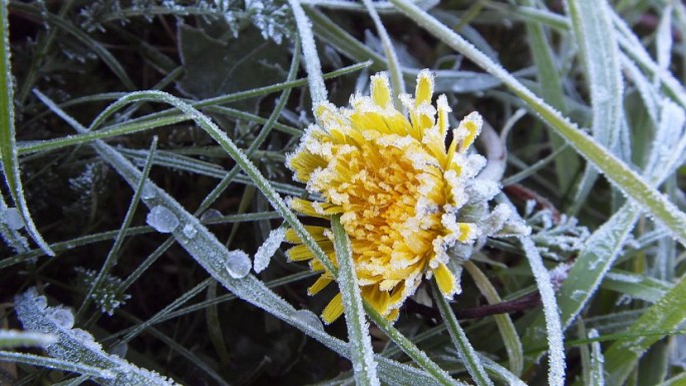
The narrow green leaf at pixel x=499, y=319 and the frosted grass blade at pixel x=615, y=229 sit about 2.1 cm from each other.
